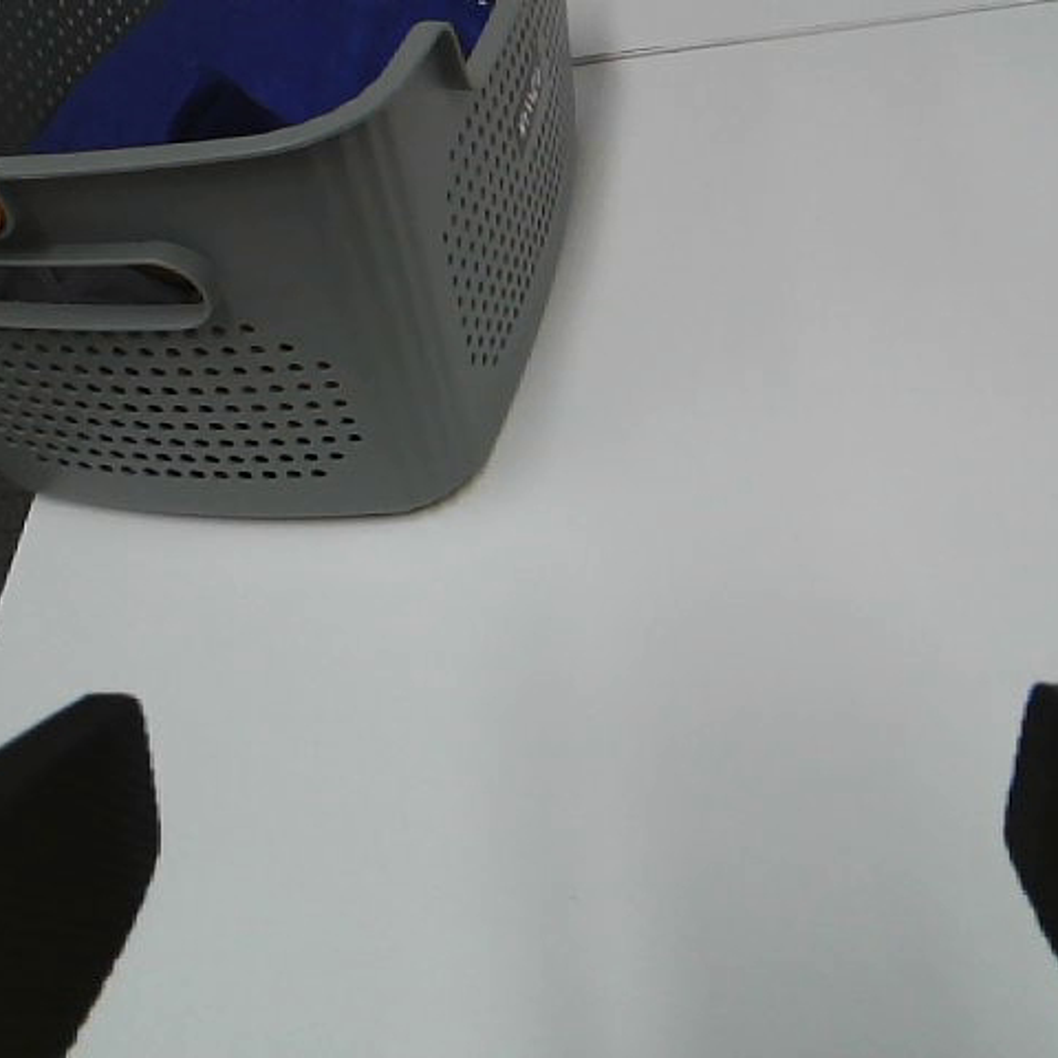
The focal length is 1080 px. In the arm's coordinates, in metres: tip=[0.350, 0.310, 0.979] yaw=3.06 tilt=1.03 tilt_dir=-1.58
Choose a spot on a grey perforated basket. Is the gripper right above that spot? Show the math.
Grey perforated basket: at (303, 375)
Where the gripper would land: below the picture
Error right in the picture ~ -0.116 m
Error up in the picture ~ 0.224 m
Picture right, in the arm's axes = (cos(yaw), sin(yaw)) = (cos(3.06), sin(3.06)) = (-0.997, 0.082)
Picture up, in the arm's axes = (-sin(yaw), cos(yaw)) = (-0.082, -0.997)
Move = error right * picture right + error up * picture up = -0.116 * (-0.997, 0.082) + 0.224 * (-0.082, -0.997) = (0.097, -0.233) m
New position = tip + move = (0.350, 0.310) + (0.097, -0.233) = (0.447, 0.077) m
Length of the move = sqrt(0.097**2 + (-0.233)**2) = 0.252 m
Lined up (within 0.02 m)? 0.252 >= 0.02, so no
